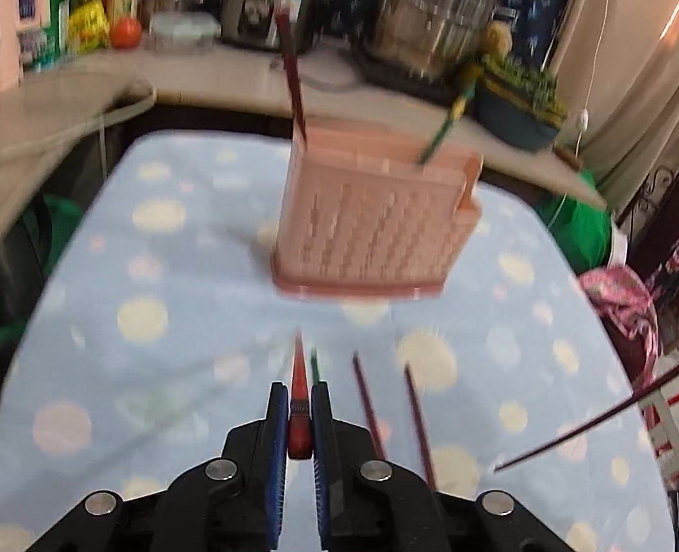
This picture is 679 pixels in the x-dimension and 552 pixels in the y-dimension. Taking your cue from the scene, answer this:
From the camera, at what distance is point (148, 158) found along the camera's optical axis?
476mm

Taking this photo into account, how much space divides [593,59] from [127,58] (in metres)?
1.279

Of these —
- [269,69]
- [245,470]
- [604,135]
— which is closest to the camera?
[245,470]

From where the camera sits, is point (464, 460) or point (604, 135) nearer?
point (464, 460)

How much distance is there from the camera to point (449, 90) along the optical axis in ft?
2.740

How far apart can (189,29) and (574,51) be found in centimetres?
110.1

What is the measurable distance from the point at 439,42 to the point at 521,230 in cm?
45.9

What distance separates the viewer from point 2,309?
410 millimetres

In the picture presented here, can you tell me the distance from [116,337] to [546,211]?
1081mm

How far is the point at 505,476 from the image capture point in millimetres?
290

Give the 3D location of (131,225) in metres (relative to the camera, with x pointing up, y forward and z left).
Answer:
(0.056, 0.378, 0.221)

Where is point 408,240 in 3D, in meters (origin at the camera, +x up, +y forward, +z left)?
(0.032, 0.350, -0.062)

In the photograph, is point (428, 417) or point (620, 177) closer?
point (428, 417)

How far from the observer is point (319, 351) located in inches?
13.14

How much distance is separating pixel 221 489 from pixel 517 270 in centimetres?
51.8

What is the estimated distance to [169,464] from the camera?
9.07 inches

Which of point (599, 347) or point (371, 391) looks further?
point (599, 347)

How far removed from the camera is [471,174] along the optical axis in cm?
37.6

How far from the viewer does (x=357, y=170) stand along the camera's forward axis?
28.5 centimetres

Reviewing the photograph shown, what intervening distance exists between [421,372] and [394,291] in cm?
9.0

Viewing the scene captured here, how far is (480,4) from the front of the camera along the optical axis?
67.4cm

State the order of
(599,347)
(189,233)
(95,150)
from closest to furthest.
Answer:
(189,233)
(599,347)
(95,150)

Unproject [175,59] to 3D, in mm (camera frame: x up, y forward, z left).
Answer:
(448, 668, 323)
